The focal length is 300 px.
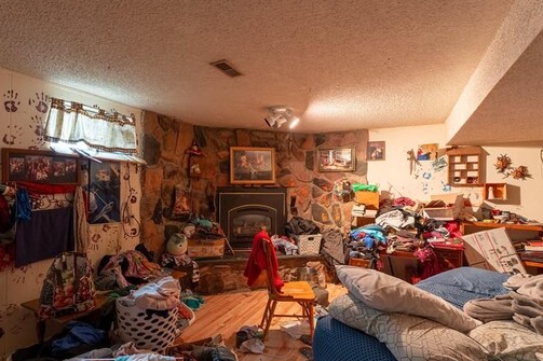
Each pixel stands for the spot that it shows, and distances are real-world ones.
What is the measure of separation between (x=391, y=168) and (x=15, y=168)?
13.4 feet

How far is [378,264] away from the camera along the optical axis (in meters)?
3.59

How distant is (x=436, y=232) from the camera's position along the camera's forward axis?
3604mm

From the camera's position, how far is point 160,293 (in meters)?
2.05

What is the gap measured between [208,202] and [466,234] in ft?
10.6

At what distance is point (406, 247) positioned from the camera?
11.6 ft

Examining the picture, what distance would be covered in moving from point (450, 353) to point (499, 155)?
3.38 meters

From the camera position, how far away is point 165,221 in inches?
145

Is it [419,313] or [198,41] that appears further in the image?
[198,41]

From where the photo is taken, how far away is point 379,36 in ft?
5.55

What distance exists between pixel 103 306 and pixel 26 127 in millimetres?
1514

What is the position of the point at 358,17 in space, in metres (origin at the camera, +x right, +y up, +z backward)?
(0.42, 0.78, -1.51)

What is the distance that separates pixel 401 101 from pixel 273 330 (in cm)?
243

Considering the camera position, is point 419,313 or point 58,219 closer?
point 419,313

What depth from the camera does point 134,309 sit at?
1939 millimetres

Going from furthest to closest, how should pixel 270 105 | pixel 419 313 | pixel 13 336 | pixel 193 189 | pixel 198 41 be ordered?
pixel 193 189 → pixel 270 105 → pixel 13 336 → pixel 198 41 → pixel 419 313

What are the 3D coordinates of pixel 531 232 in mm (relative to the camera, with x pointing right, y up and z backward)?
(2806, -568, -3492)

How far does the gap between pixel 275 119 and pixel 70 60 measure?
6.34ft

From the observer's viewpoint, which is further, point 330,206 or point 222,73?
point 330,206

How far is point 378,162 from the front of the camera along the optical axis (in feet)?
14.1

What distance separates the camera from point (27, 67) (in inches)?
81.7

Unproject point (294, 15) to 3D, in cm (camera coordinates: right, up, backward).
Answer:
(10, 79, -149)

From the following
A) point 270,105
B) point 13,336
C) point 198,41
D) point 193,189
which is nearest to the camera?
point 198,41
